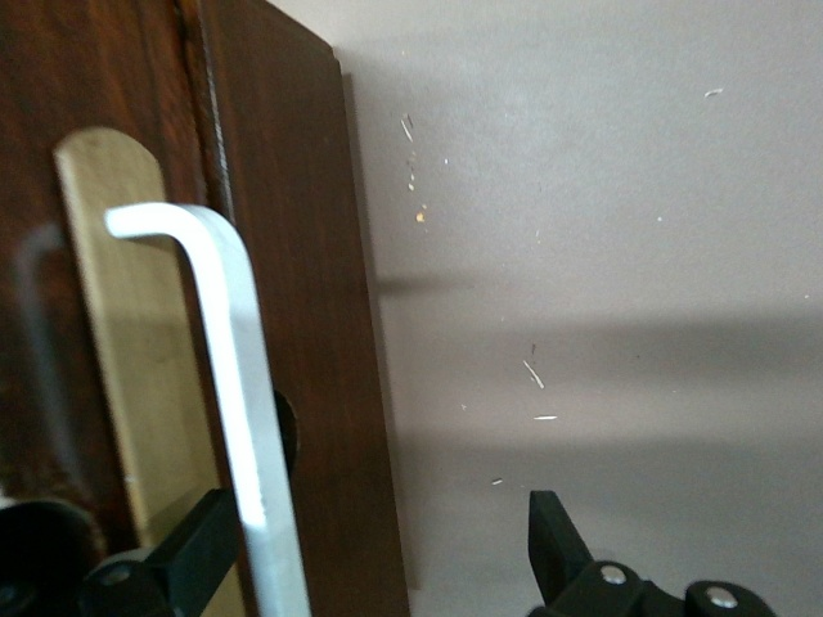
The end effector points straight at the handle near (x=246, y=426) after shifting 32 mm left and 38 mm up.
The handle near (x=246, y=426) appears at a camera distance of 123 mm.
